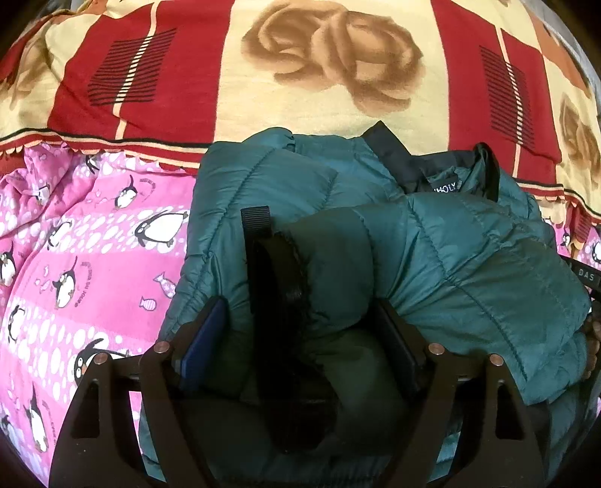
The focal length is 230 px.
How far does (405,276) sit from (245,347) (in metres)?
0.086

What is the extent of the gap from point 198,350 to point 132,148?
27.9 centimetres

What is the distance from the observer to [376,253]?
0.108 m

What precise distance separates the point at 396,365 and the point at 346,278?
4.3 cm

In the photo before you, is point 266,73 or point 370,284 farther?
point 266,73

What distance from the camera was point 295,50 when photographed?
188 mm

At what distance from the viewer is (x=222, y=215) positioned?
12.0cm

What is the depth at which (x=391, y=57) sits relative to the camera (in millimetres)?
178

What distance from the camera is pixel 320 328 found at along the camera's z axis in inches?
3.75

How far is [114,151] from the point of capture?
222 millimetres

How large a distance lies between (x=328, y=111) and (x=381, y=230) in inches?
6.60

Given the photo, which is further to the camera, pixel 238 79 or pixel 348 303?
pixel 238 79

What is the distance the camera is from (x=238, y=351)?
0.304 feet

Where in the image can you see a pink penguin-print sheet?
[94,262]

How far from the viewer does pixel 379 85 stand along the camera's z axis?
193 millimetres

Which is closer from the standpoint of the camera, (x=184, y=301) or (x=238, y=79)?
(x=184, y=301)

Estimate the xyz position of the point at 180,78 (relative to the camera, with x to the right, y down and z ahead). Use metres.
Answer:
(-0.140, -0.201, 0.196)

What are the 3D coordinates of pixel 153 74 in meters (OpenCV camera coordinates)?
(-0.184, -0.218, 0.188)

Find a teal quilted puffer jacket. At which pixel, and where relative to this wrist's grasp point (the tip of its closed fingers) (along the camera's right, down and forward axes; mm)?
[469, 262], offset (97, -25, -26)
